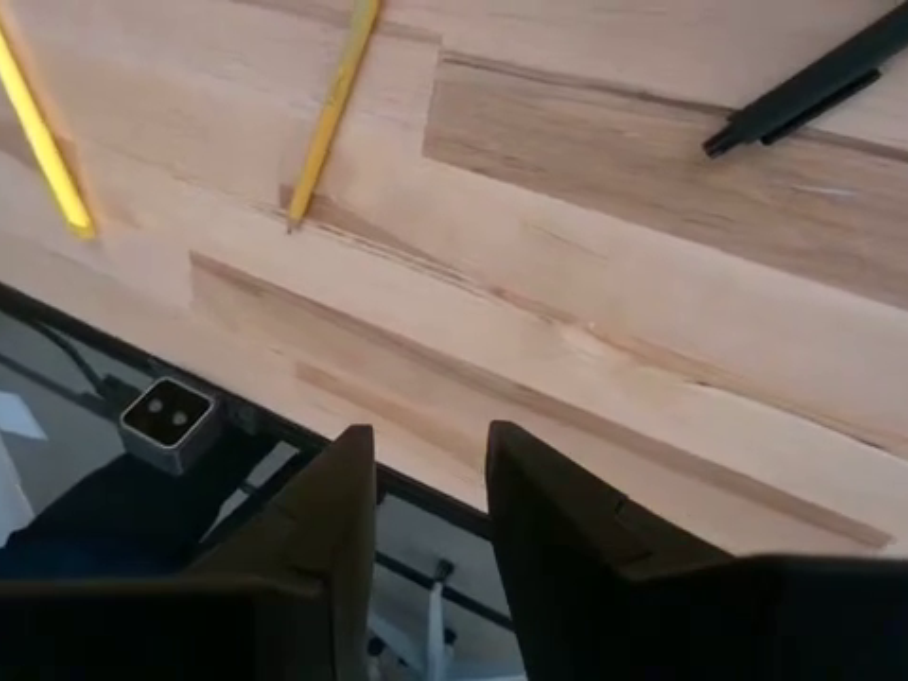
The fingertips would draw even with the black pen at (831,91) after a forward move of 8.2 cm.
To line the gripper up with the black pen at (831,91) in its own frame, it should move 11.5 cm to the right and 6.2 cm up.
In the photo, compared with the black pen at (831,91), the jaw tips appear lower.
